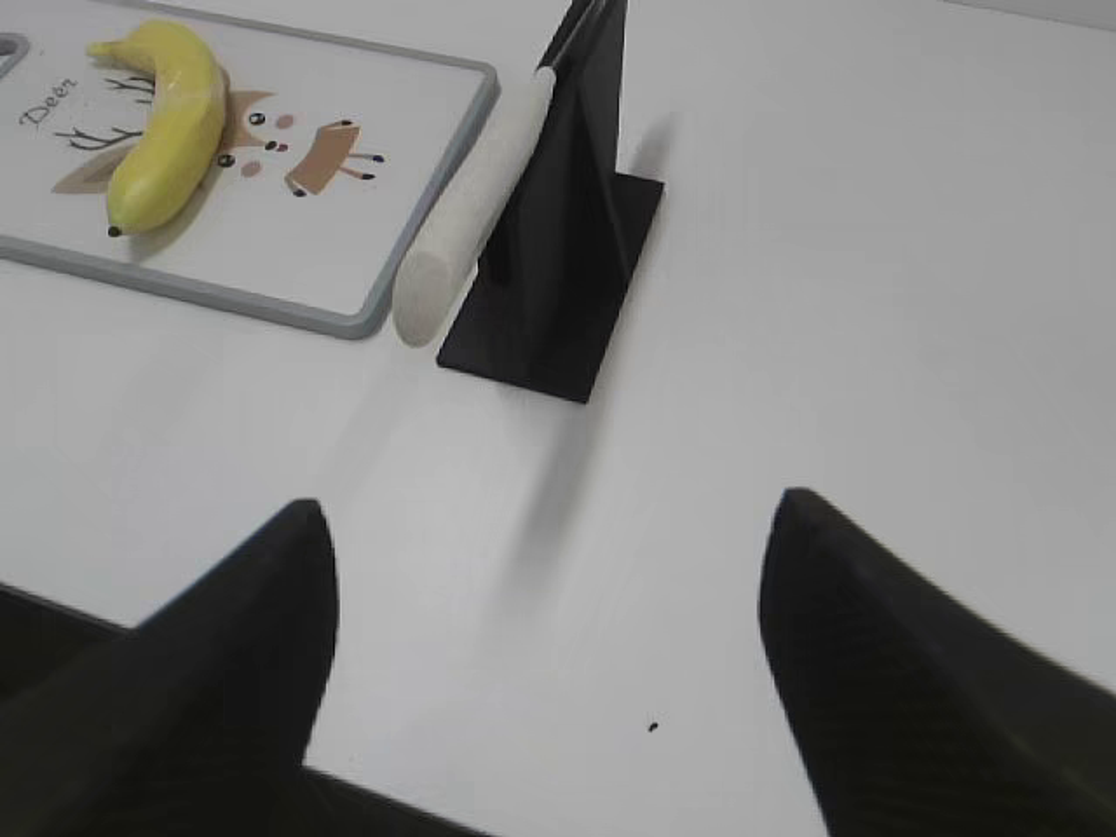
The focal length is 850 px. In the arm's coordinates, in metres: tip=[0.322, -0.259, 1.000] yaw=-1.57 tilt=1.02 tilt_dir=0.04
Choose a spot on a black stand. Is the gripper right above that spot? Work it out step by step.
Black stand: at (550, 297)
Spot straight below the gripper: (590, 809)
Error right in the image ≈ -0.010 m
Error up in the image ≈ 0.214 m
Image right, in the arm's axes = (cos(yaw), sin(yaw)) = (cos(-1.57), sin(-1.57)) = (0.001, -1.000)
Image up, in the arm's axes = (-sin(yaw), cos(yaw)) = (1.000, 0.001)
Move = error right × image right + error up × image up = -0.010 × (0.001, -1.000) + 0.214 × (1.000, 0.001) = (0.214, 0.010) m
New position = tip + move = (0.322, -0.259) + (0.214, 0.010) = (0.536, -0.249) m
Distance to move = √(0.214² + 0.010²) = 0.214 m
Lined up (within 0.02 m)? 0.214 ≥ 0.02, so no
